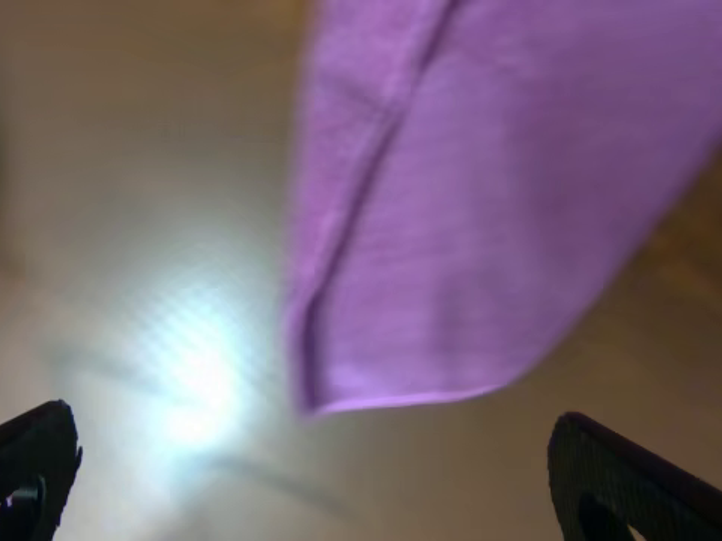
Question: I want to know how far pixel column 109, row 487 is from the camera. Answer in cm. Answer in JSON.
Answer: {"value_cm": 26.7}

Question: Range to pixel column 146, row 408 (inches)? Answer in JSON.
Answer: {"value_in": 10.2}

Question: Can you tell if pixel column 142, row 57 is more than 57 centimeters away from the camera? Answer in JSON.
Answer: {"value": false}

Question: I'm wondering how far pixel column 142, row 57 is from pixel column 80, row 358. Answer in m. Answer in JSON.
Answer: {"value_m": 0.169}

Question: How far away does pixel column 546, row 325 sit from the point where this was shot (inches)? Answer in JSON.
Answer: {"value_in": 9.0}

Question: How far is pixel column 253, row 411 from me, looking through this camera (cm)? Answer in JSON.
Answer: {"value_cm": 25.1}

